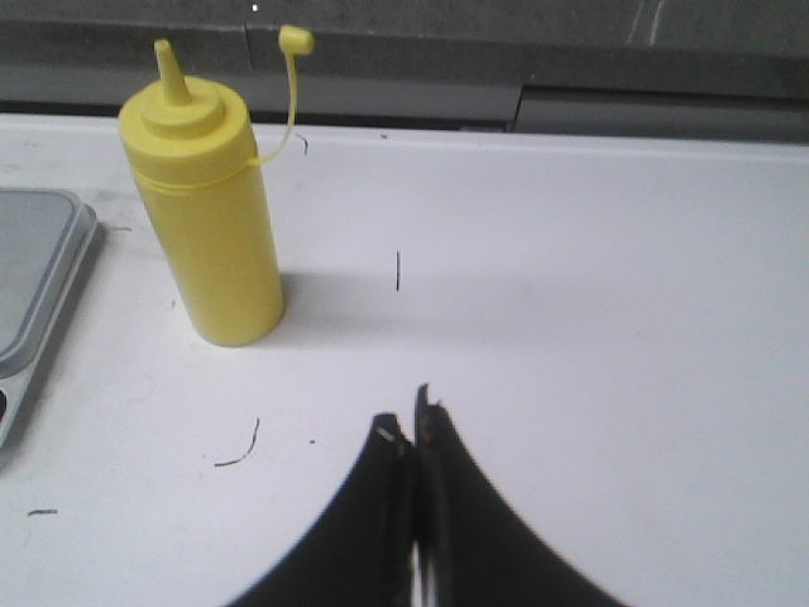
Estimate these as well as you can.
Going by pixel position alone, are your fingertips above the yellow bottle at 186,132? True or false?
false
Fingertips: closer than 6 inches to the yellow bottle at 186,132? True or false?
false
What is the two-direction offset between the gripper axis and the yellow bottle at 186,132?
left by 4.0 inches, up by 1.5 inches
